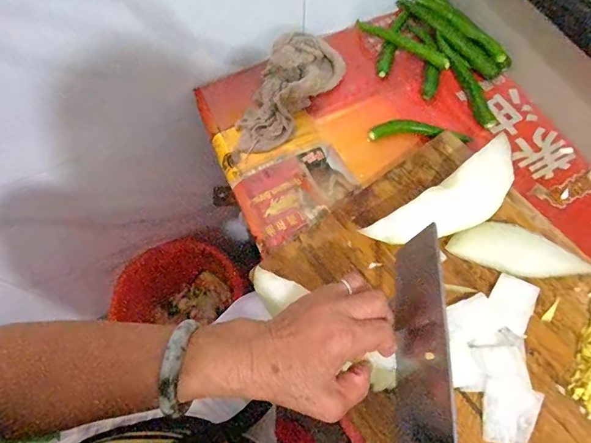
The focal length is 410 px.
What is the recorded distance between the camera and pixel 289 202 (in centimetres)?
49.0

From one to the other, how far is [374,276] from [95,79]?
1.363ft

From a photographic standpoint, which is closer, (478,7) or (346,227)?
(346,227)

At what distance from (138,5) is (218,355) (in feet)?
1.264

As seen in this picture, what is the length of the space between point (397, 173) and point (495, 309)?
0.178 m

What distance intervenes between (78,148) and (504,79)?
59.6 cm

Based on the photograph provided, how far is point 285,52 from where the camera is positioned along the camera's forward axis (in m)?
0.520

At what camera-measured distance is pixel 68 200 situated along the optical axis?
0.653 m

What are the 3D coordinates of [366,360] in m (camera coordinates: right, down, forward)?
(0.059, 0.114, 0.336)

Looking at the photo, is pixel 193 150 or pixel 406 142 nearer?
pixel 406 142

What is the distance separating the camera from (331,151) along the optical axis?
1.694 feet

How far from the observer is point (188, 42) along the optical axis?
1.721 feet

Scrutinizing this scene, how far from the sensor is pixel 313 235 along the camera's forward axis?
17.87 inches

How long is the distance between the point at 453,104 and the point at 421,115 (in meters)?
0.044

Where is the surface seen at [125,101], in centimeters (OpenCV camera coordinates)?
(-23.2, -16.4, 55.8)

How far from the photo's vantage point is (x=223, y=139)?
0.528 m

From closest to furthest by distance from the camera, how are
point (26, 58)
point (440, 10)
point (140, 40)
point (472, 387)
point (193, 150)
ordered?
point (472, 387) < point (26, 58) < point (140, 40) < point (440, 10) < point (193, 150)

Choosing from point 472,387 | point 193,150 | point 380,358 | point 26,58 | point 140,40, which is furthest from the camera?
point 193,150

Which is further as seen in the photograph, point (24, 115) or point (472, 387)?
point (24, 115)

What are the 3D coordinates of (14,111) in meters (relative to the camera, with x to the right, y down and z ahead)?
(-0.340, -0.133, 0.495)

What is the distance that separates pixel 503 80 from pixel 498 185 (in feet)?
0.686

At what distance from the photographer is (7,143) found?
527mm

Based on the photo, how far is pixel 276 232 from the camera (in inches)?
18.79
